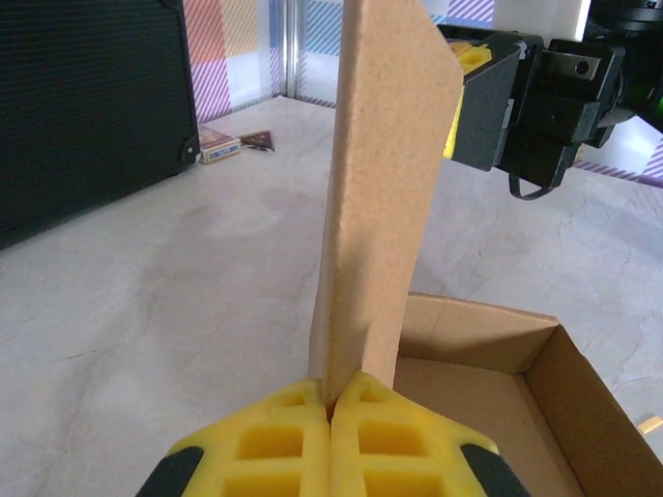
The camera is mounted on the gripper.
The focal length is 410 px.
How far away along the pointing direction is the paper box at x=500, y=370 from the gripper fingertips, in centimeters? That'd be 14.3 centimeters.
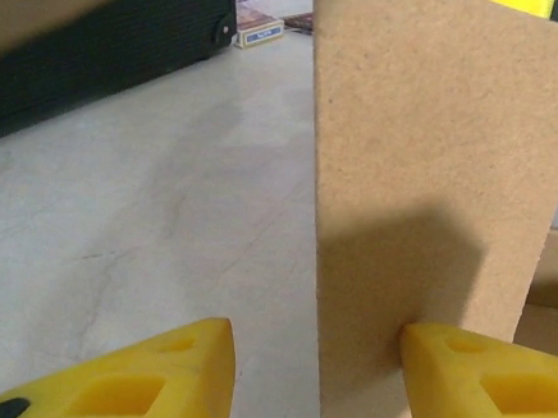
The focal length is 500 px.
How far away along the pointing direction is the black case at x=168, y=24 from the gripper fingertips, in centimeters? That'd be 38.1 centimeters.
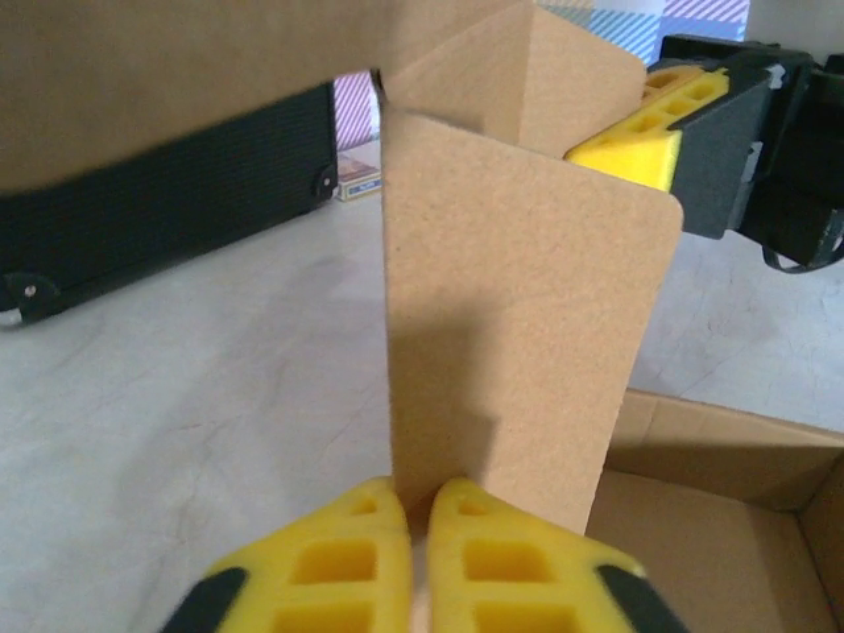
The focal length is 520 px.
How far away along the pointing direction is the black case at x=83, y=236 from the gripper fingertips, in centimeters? That'd be 25.7 centimeters.
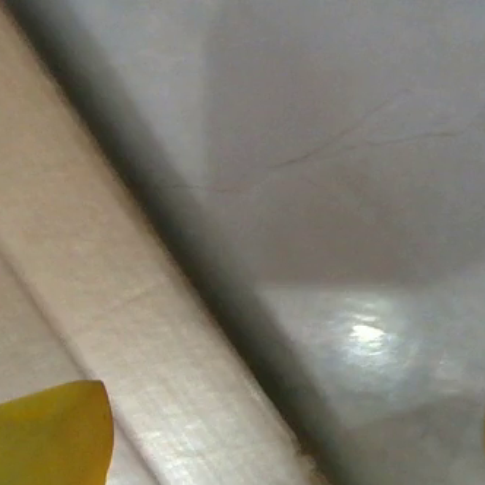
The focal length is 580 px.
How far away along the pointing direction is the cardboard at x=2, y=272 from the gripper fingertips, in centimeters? That'd be 4.9 centimeters.
